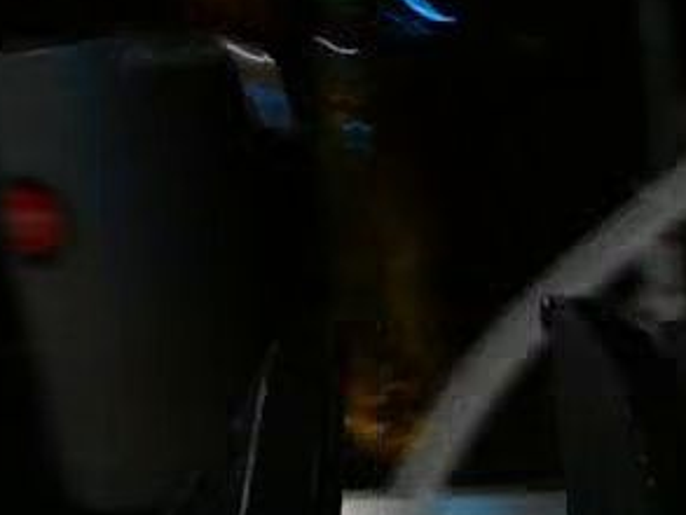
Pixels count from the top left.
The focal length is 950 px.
point <73, 448> / point <90, 242> distance (millimetres): 115
point <364, 293> / point <62, 286> distance (millimetres): 153
point <647, 104> / point <277, 438> distance (millimetres): 417
lens-to-point <90, 242> distance (millimetres): 463
point <647, 104> observed depth (millimetres): 457
point <73, 448> camera distance (millimetres): 503
closer to viewer point <277, 438> vs point <364, 293>: point <277, 438>
